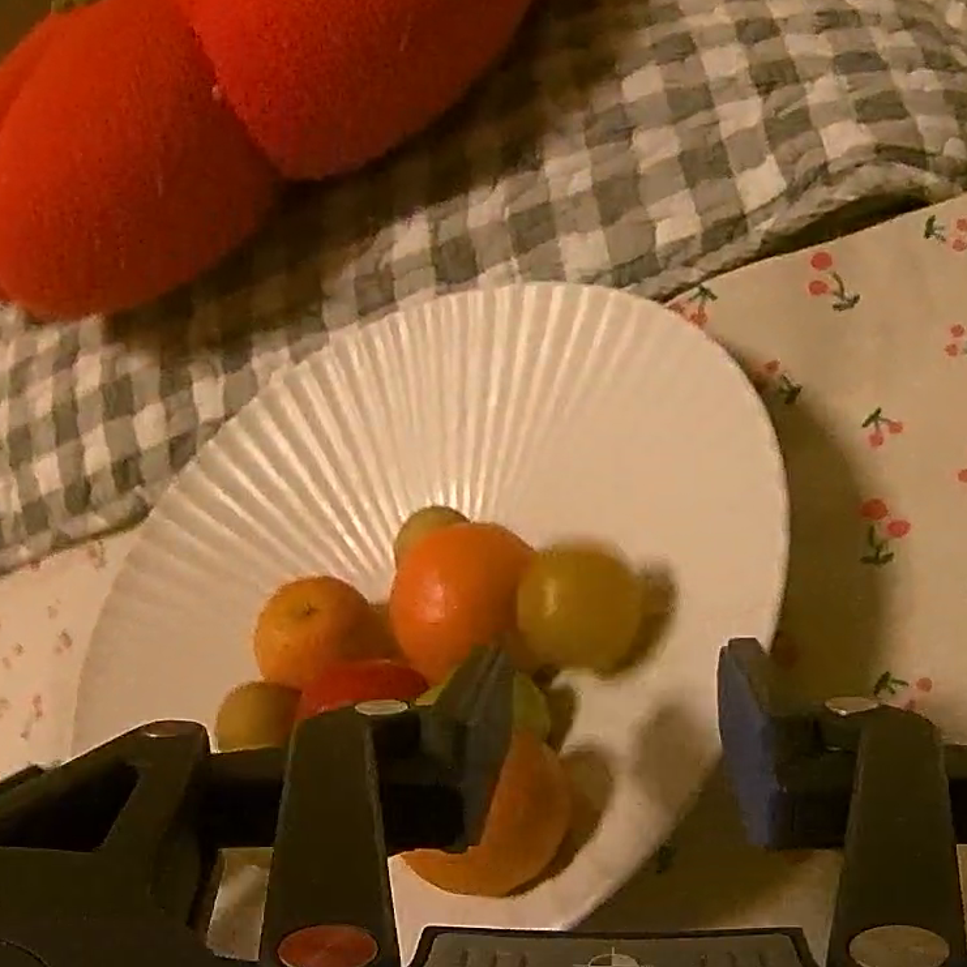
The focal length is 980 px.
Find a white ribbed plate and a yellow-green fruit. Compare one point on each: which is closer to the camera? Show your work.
White ribbed plate: at (512, 379), depth ≈ 28.2 cm
Yellow-green fruit: at (580, 607), depth ≈ 21.3 cm
Depths: 21.3 < 28.2
Closer to the camera: yellow-green fruit
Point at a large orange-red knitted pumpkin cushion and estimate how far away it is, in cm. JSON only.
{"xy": [251, 52], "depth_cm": 29.1}
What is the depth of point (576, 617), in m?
0.21
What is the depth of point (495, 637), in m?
0.22
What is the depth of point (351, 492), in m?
0.29
